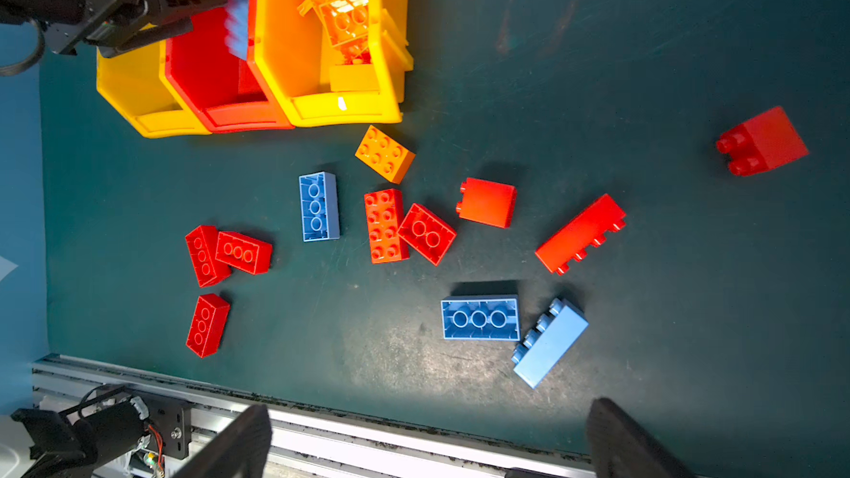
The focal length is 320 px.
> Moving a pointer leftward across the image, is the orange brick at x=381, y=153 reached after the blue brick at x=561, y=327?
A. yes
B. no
A
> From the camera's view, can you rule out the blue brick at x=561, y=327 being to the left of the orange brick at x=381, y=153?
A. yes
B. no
A
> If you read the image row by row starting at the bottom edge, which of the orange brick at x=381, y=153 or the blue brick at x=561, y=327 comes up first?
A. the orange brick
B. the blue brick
B
